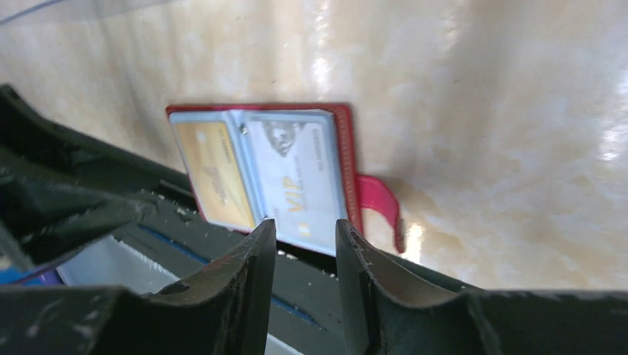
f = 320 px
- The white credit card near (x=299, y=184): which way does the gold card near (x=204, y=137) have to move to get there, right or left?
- Right.
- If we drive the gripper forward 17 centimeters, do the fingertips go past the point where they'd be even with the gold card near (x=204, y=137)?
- Yes.
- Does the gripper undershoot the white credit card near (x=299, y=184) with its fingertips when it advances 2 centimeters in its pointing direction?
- Yes.
